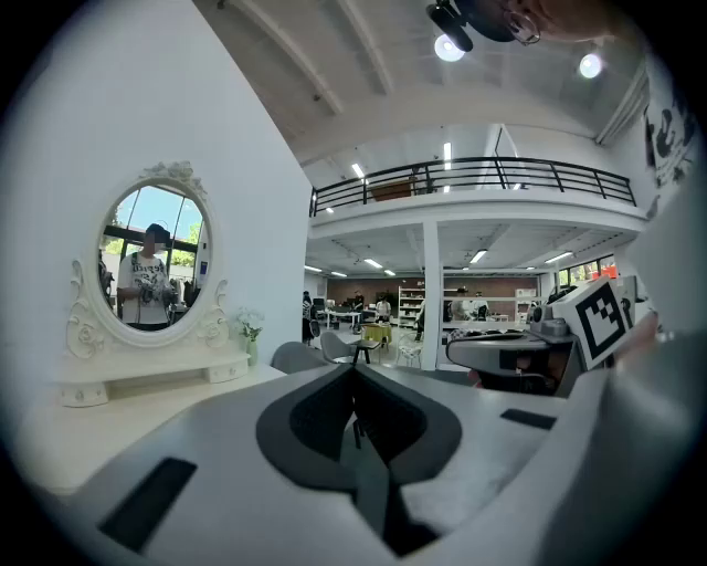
The depth of the point at (x=421, y=178) exceeds that of the point at (x=231, y=303) by 2.30 m.
In the depth comparison of the point at (x=228, y=299) and the point at (x=497, y=232), the closer one is the point at (x=228, y=299).
The camera is separated from the point at (x=475, y=280) by 4.56 m.
Along the camera's viewing axis, the point at (x=213, y=211) is 0.56 m out.
The camera is separated from the point at (x=359, y=350) by 1.57 m.
